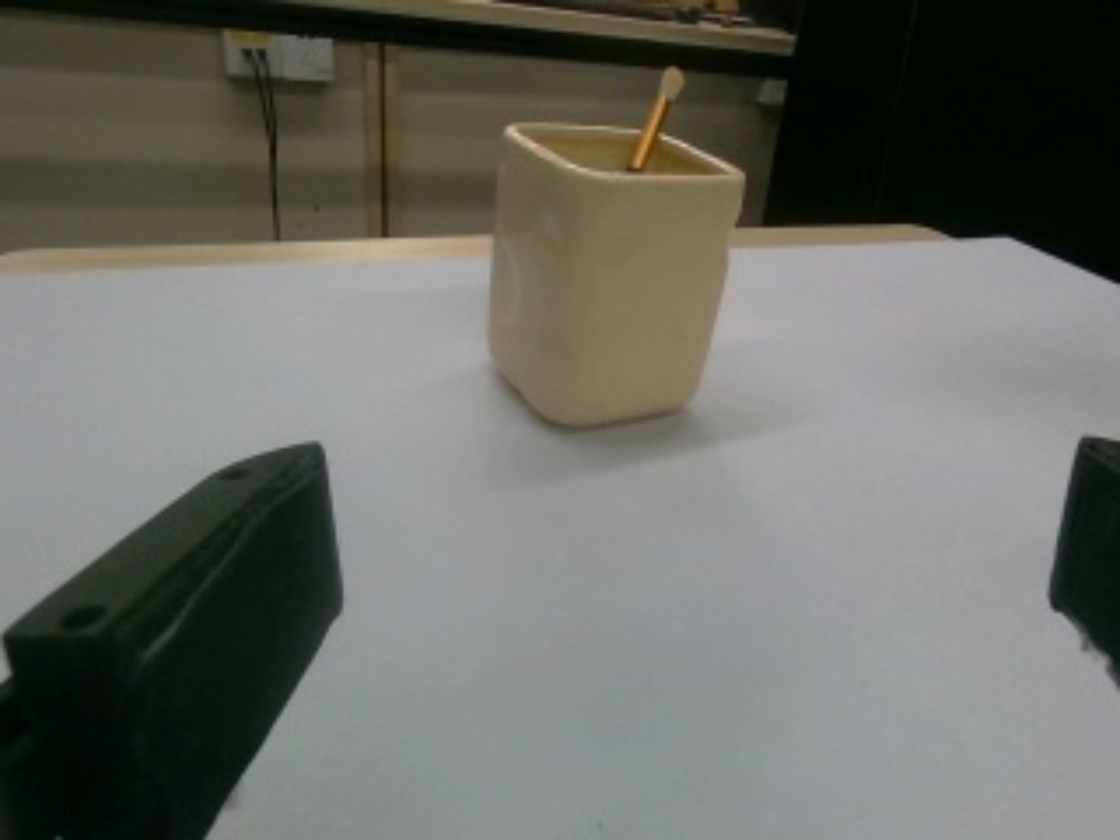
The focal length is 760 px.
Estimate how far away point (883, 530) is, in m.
0.30
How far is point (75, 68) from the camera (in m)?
1.14
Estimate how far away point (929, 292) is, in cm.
55.2
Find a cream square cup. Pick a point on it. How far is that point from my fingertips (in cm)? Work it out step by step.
Where the fingertips would meet: pixel (690, 463), depth ≈ 11.2 cm
Cream square cup: pixel (610, 267), depth ≈ 28.2 cm
Ahead = object depth - fingertip depth = 28.2 - 11.2 = 17.0 cm
Right of the fingertips ≈ -1.3 cm
Down from the fingertips ≈ -6.3 cm
Straight-line distance = sqrt(ahead^2 + right^2 + down^2) = sqrt(17.0^2 + (-1.3)^2 + (-6.3)^2) = 18.2 cm
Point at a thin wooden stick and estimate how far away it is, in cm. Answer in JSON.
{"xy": [656, 117], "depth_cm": 33.8}
